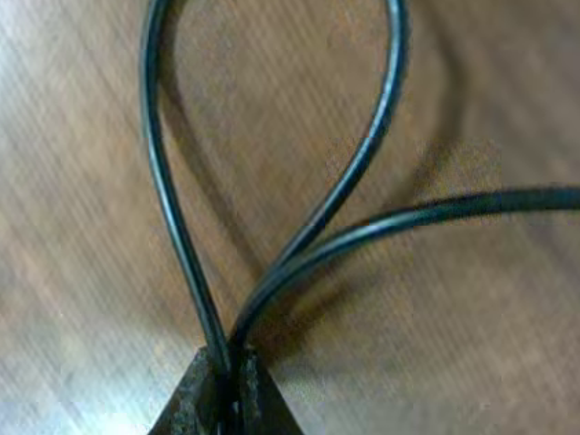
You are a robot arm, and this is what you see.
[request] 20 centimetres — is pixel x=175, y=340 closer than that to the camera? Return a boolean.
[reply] true
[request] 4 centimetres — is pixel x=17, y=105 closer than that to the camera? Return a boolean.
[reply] false
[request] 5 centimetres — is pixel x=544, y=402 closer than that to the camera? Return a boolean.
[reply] false
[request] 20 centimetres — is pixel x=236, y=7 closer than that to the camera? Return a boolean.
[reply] true
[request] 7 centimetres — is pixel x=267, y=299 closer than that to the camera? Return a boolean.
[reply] false
